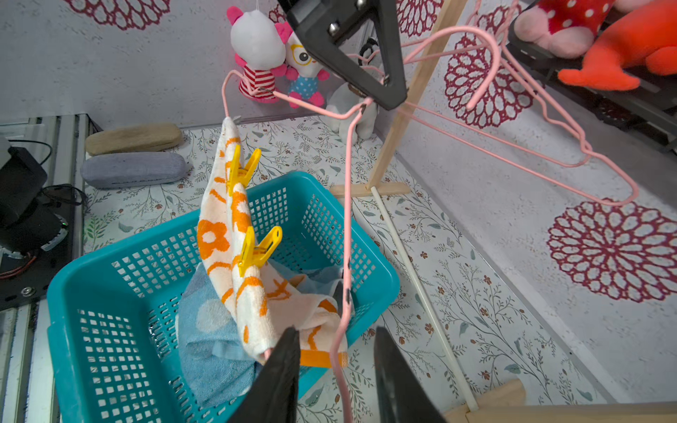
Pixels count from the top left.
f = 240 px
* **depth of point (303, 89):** 68.8cm
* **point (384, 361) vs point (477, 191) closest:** Point (384, 361)
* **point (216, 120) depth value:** 70.5cm
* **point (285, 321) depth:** 27.2cm
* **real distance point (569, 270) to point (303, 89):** 74.4cm
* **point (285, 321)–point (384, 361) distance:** 22.4cm
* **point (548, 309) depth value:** 51.7cm
